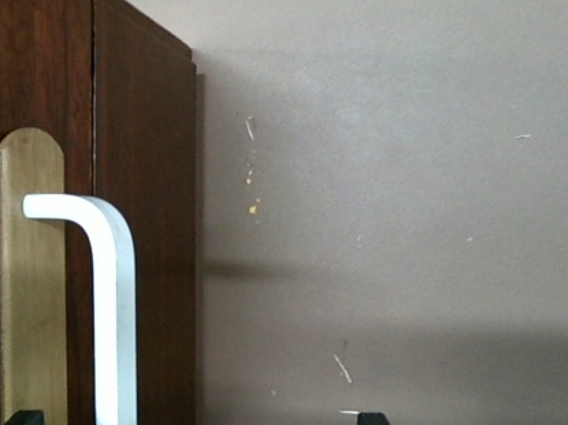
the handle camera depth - 0.150 m.
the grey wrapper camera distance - Not found.
